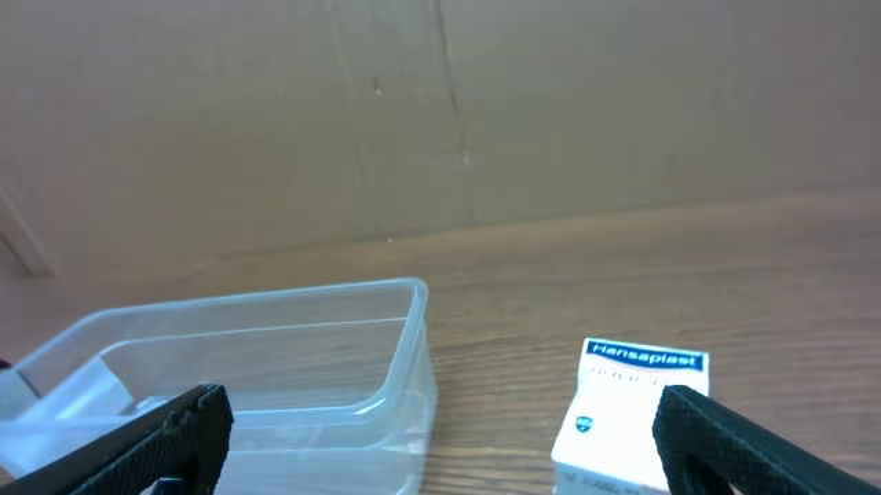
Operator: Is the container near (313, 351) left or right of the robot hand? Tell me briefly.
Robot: Going by the photo, left.
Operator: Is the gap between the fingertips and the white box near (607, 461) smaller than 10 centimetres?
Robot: No
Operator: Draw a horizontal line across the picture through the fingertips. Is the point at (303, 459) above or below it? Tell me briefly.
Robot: The point at (303, 459) appears below the fingertips in the picture.
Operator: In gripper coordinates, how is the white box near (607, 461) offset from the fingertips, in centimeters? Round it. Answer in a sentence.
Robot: Using the gripper's own axes, the move from the fingertips to the white box near (607, 461) is 9 centimetres right, 13 centimetres down and 10 centimetres forward.
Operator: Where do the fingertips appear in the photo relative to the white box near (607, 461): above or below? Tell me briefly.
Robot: In the photo, the fingertips are above the white box near (607, 461).
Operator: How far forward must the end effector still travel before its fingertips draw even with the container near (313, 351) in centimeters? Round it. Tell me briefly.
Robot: Something like 23 centimetres.
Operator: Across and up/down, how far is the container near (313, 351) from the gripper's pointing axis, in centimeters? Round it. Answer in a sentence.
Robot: The gripper should go 11 centimetres left and 17 centimetres down.
